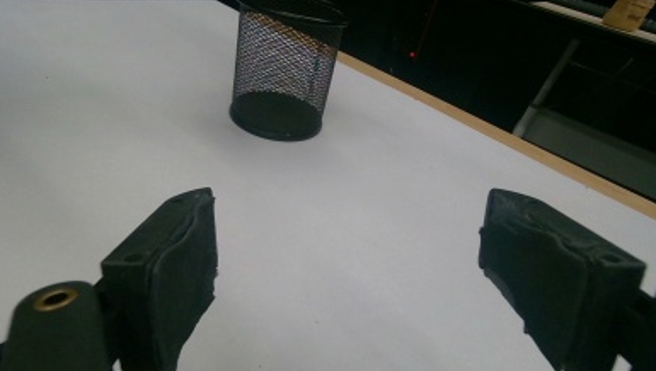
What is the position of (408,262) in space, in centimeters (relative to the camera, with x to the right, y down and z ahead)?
(4.8, 4.7, 22.6)

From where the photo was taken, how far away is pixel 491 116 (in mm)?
1635

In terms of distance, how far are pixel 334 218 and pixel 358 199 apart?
0.100 feet

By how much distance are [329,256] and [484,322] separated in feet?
0.30

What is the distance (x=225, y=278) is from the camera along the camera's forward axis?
0.19 m

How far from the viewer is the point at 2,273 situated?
0.16 m

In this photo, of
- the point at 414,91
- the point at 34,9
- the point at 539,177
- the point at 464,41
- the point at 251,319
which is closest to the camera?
the point at 251,319

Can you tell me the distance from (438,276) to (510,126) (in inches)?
61.80

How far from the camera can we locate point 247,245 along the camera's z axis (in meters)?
0.21

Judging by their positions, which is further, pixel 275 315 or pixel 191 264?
pixel 275 315

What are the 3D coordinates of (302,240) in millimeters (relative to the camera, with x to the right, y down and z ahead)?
(-15, 33, 221)

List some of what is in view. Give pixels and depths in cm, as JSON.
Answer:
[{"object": "cup", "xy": [285, 65], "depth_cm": 26.9}]

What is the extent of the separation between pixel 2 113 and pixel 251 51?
0.580 feet

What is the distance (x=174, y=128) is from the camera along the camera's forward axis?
0.925 ft

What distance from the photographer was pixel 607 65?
139.8 centimetres

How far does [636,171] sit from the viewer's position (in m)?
1.42

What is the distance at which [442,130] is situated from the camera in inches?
15.78

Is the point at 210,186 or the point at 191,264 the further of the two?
the point at 210,186
